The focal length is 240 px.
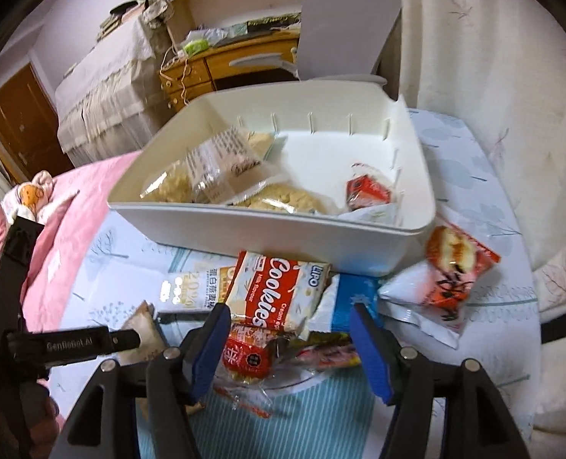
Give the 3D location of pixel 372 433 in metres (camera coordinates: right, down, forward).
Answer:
(0.066, 0.151, 0.114)

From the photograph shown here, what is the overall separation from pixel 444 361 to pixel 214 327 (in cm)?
18.1

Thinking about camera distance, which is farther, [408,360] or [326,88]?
[326,88]

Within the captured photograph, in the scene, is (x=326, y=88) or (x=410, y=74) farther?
(x=410, y=74)

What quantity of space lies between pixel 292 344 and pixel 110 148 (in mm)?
1921

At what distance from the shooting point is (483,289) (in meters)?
0.158

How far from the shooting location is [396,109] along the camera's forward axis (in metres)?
0.250

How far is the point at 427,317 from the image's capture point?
14.4 centimetres

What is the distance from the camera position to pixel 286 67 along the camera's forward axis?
0.806m

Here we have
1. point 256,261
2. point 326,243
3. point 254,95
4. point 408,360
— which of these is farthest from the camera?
point 254,95

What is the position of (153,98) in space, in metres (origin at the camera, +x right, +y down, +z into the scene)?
(-0.779, -0.806, 1.092)

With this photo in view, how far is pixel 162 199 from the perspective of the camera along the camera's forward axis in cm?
23.2

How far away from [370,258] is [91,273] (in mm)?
364

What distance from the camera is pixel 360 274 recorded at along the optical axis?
18.0cm

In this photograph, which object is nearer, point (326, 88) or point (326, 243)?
point (326, 243)

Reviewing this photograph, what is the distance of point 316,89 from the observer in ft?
0.907

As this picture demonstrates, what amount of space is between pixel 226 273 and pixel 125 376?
0.138 meters

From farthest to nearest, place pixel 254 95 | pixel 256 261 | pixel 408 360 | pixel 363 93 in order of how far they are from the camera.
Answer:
pixel 254 95, pixel 363 93, pixel 256 261, pixel 408 360

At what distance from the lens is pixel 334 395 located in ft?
0.463

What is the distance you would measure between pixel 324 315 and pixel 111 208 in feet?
0.726

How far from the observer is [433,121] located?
1.064 ft

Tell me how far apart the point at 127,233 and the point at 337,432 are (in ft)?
1.138

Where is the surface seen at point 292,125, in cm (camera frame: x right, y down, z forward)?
(1.3, -16.0, 33.1)
